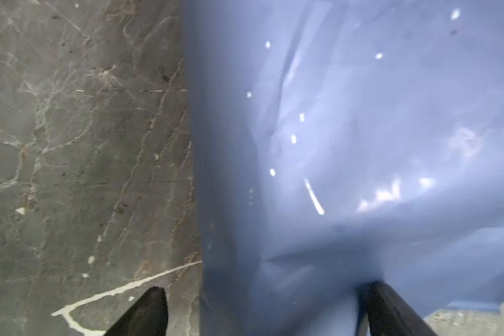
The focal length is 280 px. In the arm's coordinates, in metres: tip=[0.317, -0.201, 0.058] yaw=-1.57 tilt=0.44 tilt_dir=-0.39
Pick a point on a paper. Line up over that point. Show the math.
Paper: pixel (412, 101)
Where the gripper would land: (252, 247)
Gap right in the picture ≈ 0.025 m
Gap up in the picture ≈ 0.062 m
Picture right, in the arm's axes = (cos(yaw), sin(yaw)) = (cos(-1.57), sin(-1.57)) = (0.001, -1.000)
Picture up, in the arm's axes = (-sin(yaw), cos(yaw)) = (1.000, 0.001)
Move = gap right × picture right + gap up × picture up = 0.025 × (0.001, -1.000) + 0.062 × (1.000, 0.001) = (0.062, -0.025) m
Goal = tip + move = (0.317, -0.201) + (0.062, -0.025) = (0.379, -0.226) m
Length of the move = √(0.062² + (-0.025)²) = 0.067 m
Lined up before moving (within 0.02 m)? 0.067 ≥ 0.02, so no
